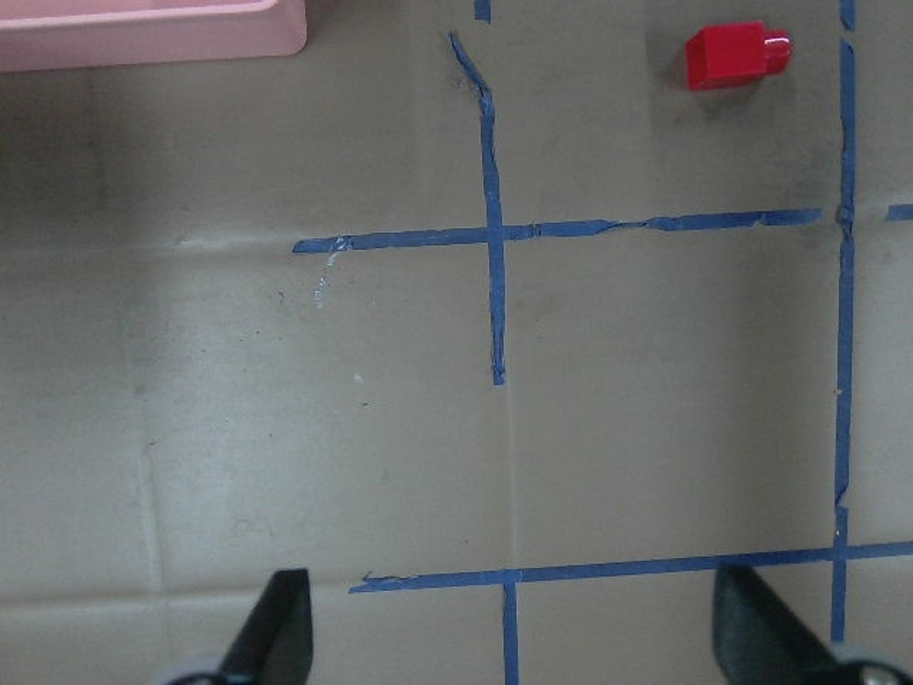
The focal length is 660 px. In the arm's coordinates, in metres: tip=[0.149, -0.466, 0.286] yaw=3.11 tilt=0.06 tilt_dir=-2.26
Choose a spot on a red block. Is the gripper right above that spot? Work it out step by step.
Red block: at (728, 56)
Going straight down, the gripper lands at: (466, 405)
Gap right in the image ≈ 0.159 m
Gap up in the image ≈ 0.212 m
Image right, in the arm's axes = (cos(yaw), sin(yaw)) = (cos(3.11), sin(3.11)) = (-1.000, 0.032)
Image up, in the arm's axes = (-sin(yaw), cos(yaw)) = (-0.032, -1.000)
Move = gap right × image right + gap up × image up = 0.159 × (-1.000, 0.032) + 0.212 × (-0.032, -1.000) = (-0.166, -0.207) m
New position = tip + move = (0.149, -0.466) + (-0.166, -0.207) = (-0.017, -0.673) m
Distance to move = √((-0.166)² + (-0.207)²) = 0.265 m
Lined up (within 0.02 m)? 0.265 ≥ 0.02, so no
